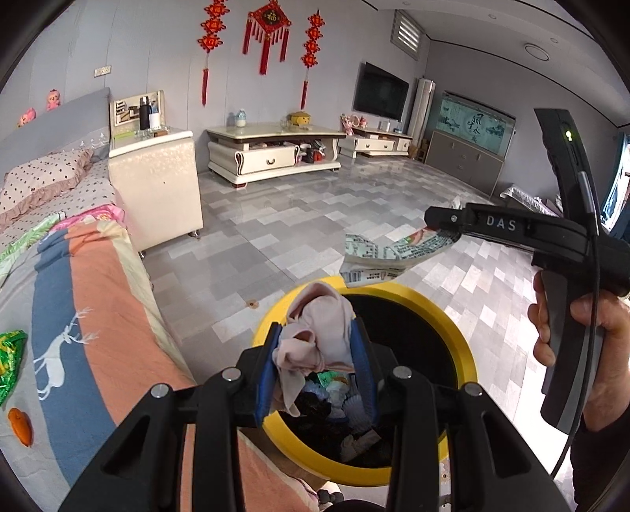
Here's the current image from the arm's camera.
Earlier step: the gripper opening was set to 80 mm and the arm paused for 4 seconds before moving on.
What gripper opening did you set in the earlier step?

I set the gripper opening to 80 mm.

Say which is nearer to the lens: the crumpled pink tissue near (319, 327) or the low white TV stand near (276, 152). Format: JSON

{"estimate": "crumpled pink tissue"}

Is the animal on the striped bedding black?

No, the animal is white.

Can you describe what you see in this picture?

A room with a grey tiled floor has a bed on the left, low white cabinets and red hanging decorations along the wall, and a yellow-rimmed bin in front, with a hand holding a second black gripper on the right.

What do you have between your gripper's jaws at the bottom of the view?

A crumpled pale pink cloth or tissue

